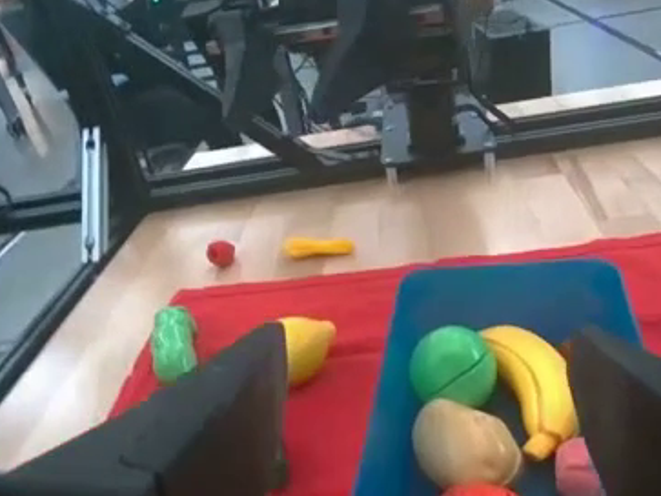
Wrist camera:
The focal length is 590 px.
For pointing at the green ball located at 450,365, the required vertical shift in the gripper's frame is down.
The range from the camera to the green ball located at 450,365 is 32 centimetres.
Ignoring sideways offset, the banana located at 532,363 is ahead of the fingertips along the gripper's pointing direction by 19 centimetres.
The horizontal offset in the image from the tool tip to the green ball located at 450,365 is 3 centimetres to the right.
